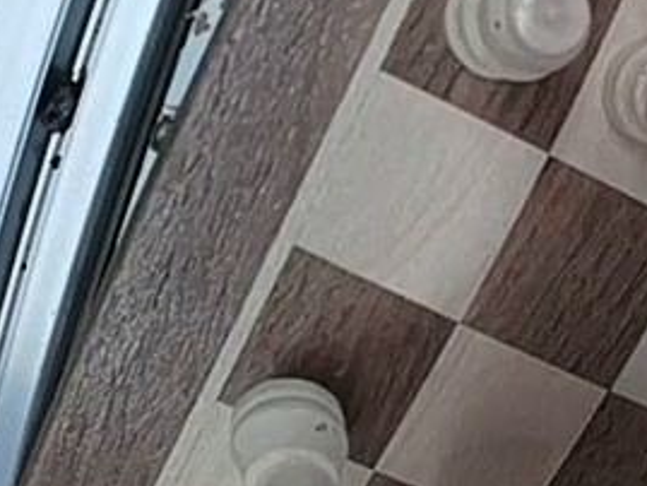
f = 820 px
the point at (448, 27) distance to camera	114 mm
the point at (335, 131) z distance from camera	126 mm
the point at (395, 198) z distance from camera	128 mm
